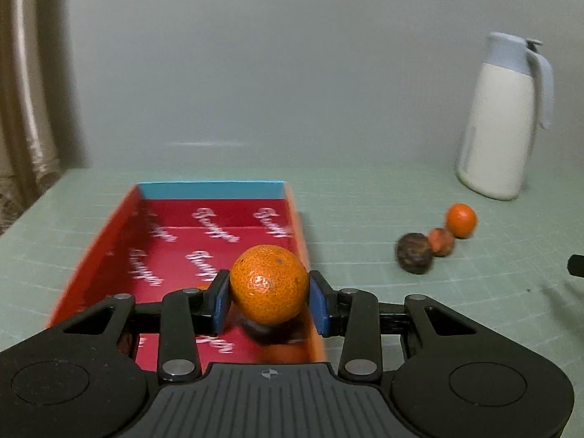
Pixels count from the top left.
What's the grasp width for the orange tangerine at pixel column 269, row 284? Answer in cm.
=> 3.4 centimetres.
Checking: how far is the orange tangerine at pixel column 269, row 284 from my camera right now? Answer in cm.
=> 12.5 centimetres.
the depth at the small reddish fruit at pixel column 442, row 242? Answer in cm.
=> 28.8 centimetres.
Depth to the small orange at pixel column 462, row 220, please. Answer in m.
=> 0.310 metres.
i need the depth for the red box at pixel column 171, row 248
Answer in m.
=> 0.308 metres.
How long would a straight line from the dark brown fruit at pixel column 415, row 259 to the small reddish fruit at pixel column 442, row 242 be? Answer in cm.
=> 4.6 centimetres.
